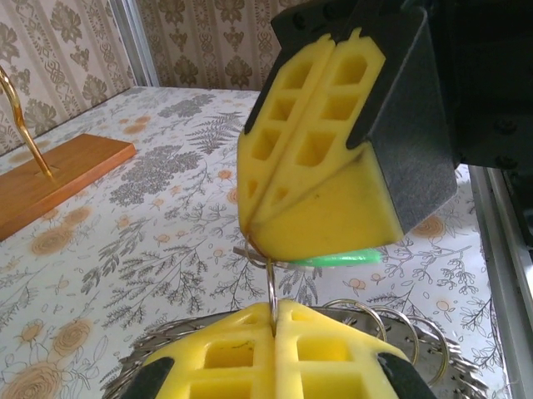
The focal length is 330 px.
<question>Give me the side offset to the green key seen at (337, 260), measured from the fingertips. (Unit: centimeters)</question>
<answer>I'd say 1.8 cm to the right.</answer>
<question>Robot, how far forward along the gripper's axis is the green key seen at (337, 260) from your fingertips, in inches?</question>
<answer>That'd be 0.3 in.</answer>
